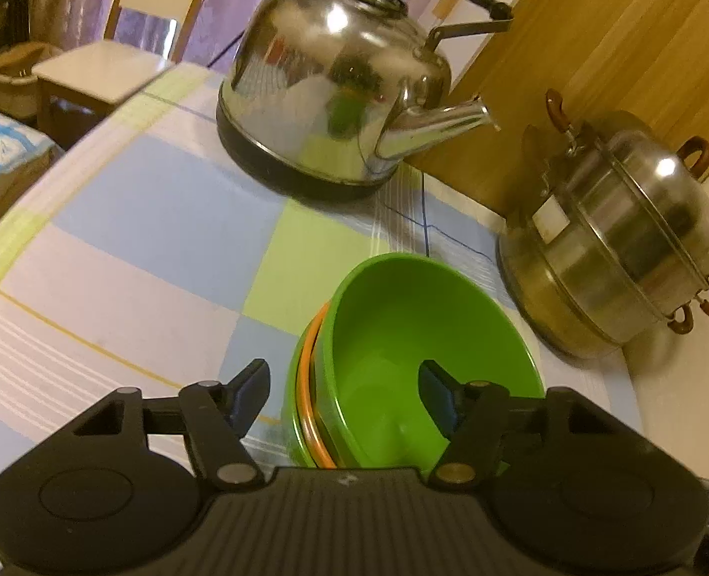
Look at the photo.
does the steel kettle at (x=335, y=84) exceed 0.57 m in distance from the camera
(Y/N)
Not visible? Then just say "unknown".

N

